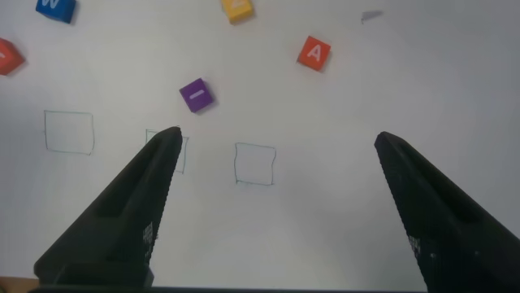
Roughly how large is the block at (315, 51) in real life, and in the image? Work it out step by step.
Physical size ≈ 3.2 cm
Edge pixels: (309, 66), (320, 40)
Apparent size = √((320 − 309)² + (66 − 40)²) = 28 px
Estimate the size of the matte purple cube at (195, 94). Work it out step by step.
Physical size ≈ 3.1 cm
Edge pixels: (190, 84), (203, 107)
Apparent size = √((203 − 190)² + (107 − 84)²) = 26 px
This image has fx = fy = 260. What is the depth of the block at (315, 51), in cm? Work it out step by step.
Distance = focal length × physical size ÷ apparent size = 260 × 3.2 ÷ 28 = 29.7 cm
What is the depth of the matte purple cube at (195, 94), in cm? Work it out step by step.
Distance = focal length × physical size ÷ apparent size = 260 × 3.1 ÷ 26 = 31.0 cm
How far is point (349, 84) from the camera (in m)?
0.328
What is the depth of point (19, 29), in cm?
31.0
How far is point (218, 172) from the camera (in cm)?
32.7
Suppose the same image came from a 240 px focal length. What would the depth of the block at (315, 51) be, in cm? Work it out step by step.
Distance = focal length × physical size ÷ apparent size = 240 × 3.2 ÷ 28 = 27.4 cm
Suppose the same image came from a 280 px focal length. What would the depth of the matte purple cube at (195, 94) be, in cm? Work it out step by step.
Distance = focal length × physical size ÷ apparent size = 280 × 3.1 ÷ 26 = 33.4 cm
